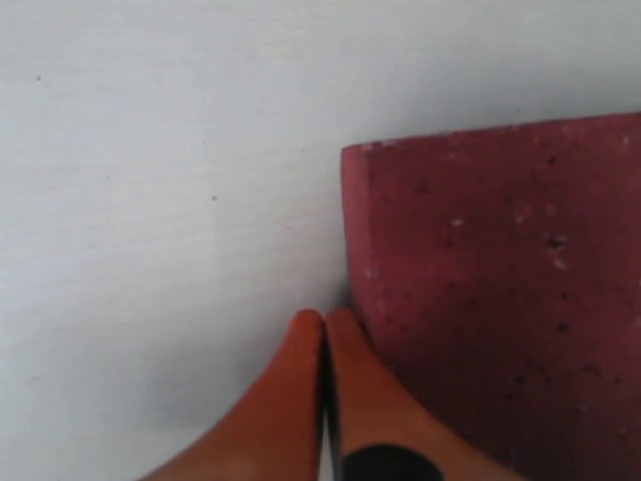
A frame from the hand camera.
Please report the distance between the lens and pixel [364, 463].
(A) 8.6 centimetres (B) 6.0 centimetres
(B)

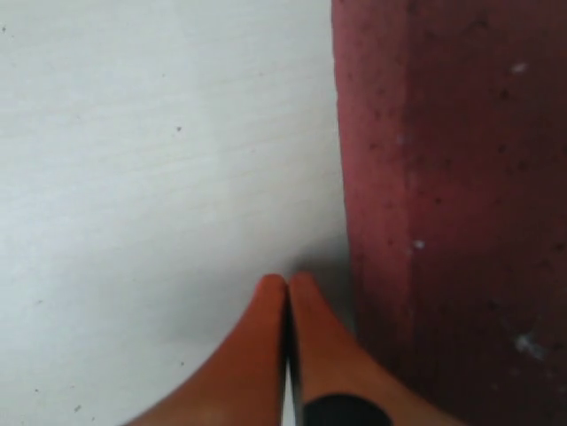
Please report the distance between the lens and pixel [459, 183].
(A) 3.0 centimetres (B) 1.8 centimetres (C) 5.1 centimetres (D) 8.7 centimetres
(D)

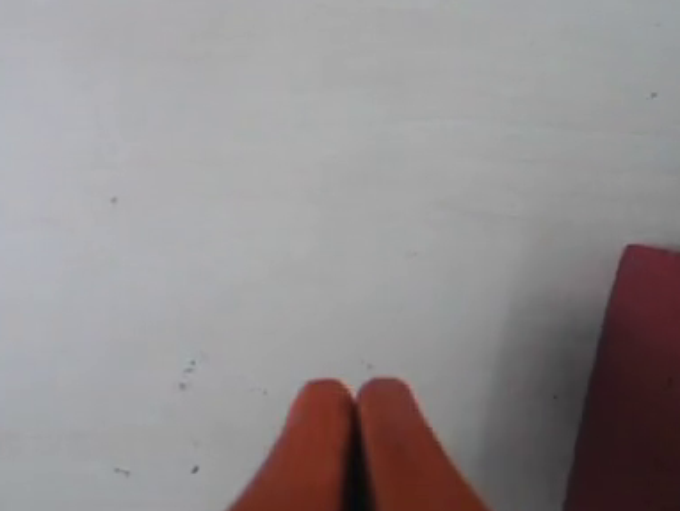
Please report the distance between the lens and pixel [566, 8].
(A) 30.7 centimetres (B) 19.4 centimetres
(B)

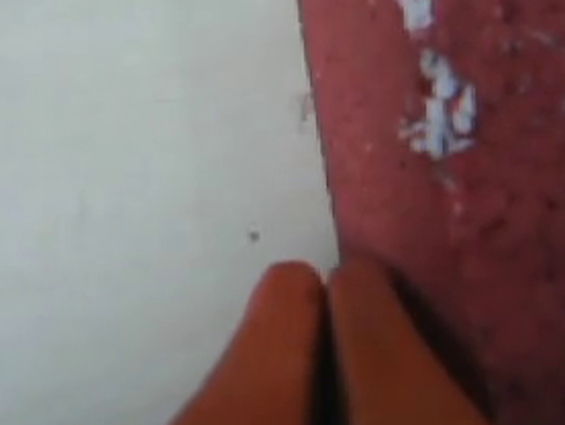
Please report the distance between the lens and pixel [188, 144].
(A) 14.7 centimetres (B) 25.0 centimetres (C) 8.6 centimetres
(A)

